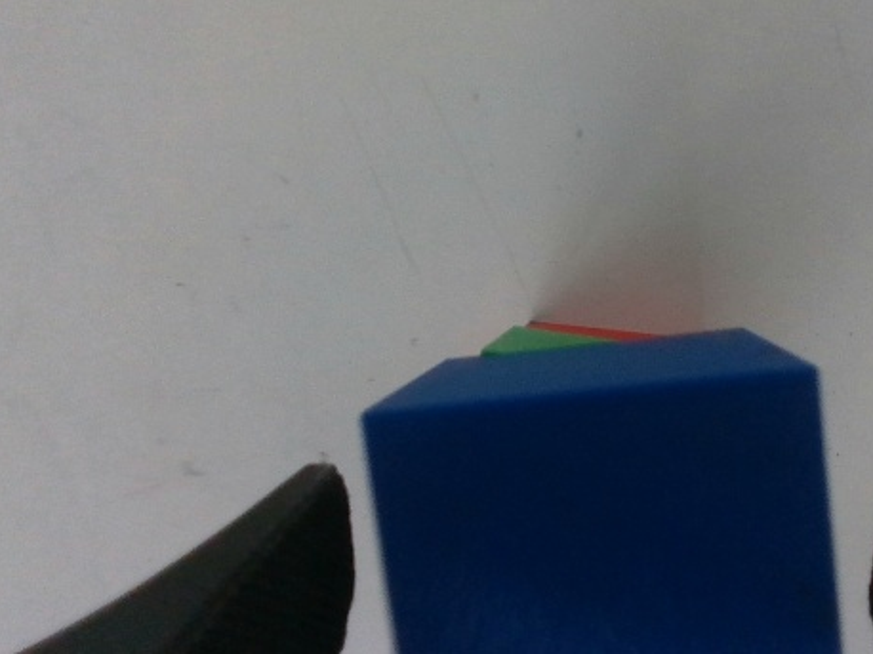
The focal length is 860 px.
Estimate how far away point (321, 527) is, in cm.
11.3
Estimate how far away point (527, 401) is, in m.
0.12
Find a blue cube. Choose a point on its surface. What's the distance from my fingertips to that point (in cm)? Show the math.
Where the fingertips would meet: at (600, 547), depth ~ 11.9 cm
Blue cube: at (601, 479), depth ~ 11.5 cm
Forward = object depth - fingertip depth = 11.5 - 11.9 = -0.4 cm
Right of the fingertips ~ 0.0 cm
Down from the fingertips ~ -1.0 cm
Straight-line distance = sqrt(forward**2 + right**2 + down**2) = sqrt((-0.4)**2 + 0.0**2 + (-1.0)**2) = 1.1 cm
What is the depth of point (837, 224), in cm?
24.1
